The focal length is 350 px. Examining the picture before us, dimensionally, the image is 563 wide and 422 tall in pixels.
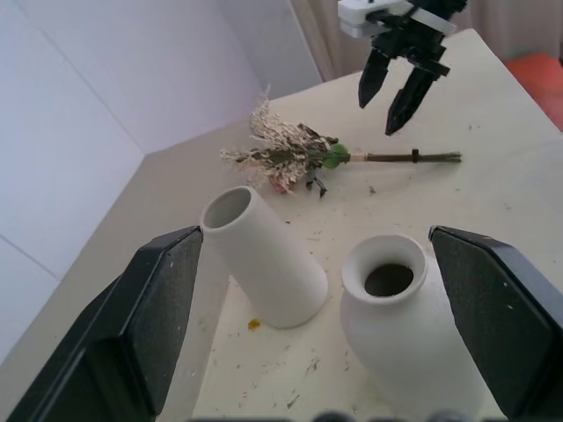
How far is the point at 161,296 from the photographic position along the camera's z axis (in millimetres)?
72

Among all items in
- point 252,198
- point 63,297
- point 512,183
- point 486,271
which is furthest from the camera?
point 63,297

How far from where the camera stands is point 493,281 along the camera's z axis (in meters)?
0.073

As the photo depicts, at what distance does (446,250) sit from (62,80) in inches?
34.84

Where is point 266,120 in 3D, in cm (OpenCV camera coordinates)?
(-2.4, -13.7, 50.9)

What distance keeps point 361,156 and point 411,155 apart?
0.209 ft

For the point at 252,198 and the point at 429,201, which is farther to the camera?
the point at 429,201

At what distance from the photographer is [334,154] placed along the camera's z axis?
1.552 feet

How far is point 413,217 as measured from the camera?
37.6 centimetres

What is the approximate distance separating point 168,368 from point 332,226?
359 millimetres

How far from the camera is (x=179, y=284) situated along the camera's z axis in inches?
3.27

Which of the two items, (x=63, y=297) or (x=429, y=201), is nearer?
(x=429, y=201)

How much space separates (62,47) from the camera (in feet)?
2.506

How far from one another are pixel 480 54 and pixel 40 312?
0.837 metres

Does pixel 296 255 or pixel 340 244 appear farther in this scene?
pixel 340 244

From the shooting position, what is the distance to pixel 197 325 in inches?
15.84

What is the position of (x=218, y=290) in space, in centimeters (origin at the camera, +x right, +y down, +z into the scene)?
(-7.9, 9.5, 42.9)

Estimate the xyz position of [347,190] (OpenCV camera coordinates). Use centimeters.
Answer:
(8.4, -3.0, 45.9)

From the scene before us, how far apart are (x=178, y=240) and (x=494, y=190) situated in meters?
0.361

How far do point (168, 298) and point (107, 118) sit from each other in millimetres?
891

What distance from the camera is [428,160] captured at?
41.5 centimetres

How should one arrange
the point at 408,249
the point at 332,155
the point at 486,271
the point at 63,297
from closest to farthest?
the point at 486,271 → the point at 408,249 → the point at 332,155 → the point at 63,297

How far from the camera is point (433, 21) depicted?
0.323 m
